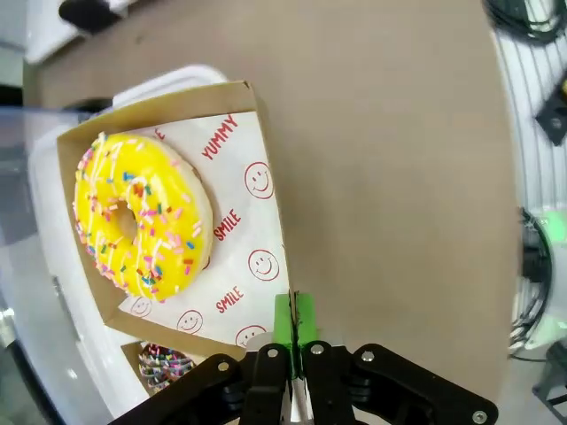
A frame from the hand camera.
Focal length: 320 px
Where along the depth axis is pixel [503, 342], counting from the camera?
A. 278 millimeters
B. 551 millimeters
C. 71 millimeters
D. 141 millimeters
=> A. 278 millimeters
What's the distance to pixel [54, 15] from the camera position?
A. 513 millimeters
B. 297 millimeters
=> B. 297 millimeters
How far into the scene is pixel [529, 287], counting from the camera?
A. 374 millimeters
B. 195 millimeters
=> A. 374 millimeters
